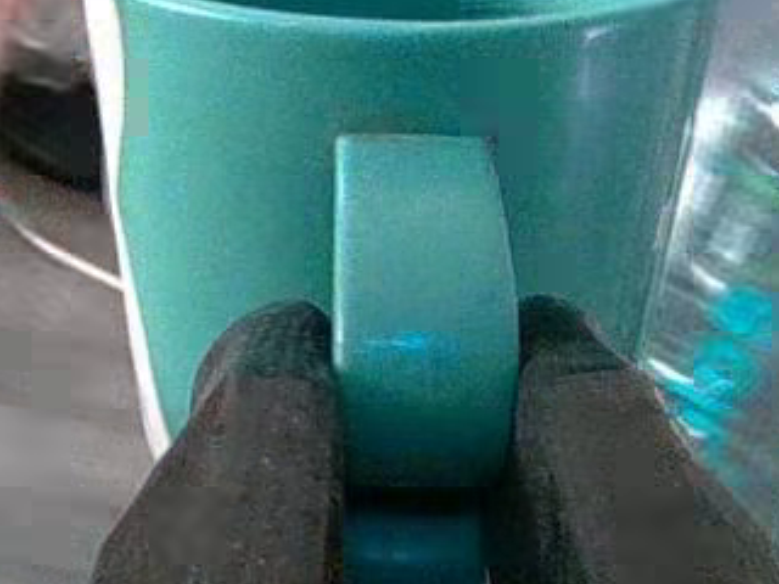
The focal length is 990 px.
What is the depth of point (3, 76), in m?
0.572
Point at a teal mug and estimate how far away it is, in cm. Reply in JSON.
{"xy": [398, 110], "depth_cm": 9.6}
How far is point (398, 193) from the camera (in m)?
0.088
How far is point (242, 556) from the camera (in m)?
0.061
